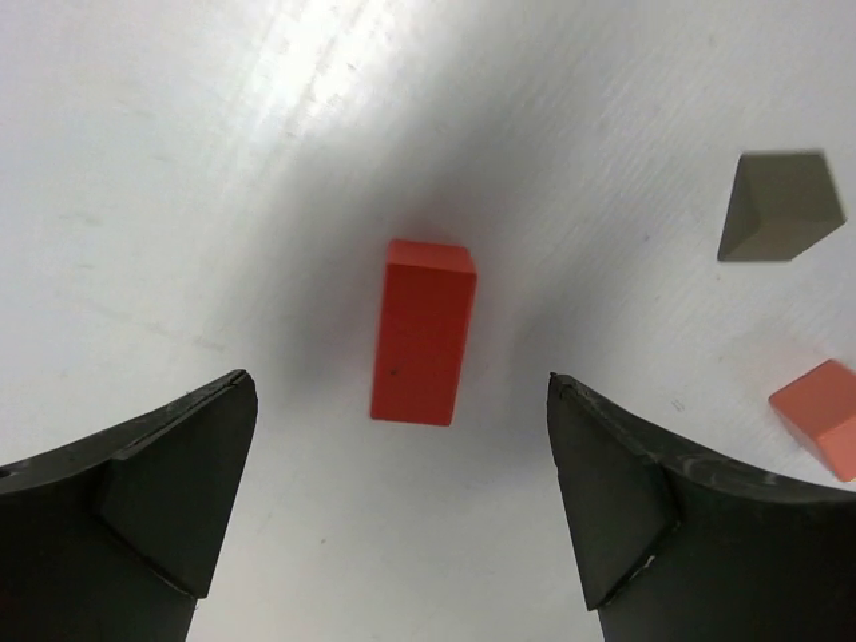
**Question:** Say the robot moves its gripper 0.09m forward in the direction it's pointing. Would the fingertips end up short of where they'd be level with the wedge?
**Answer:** No.

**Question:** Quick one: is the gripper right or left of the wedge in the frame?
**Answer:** left

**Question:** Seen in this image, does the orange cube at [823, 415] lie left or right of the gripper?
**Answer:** right

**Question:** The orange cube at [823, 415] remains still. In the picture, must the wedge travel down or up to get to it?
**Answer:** down

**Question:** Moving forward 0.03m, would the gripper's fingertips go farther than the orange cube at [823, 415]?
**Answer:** Yes.

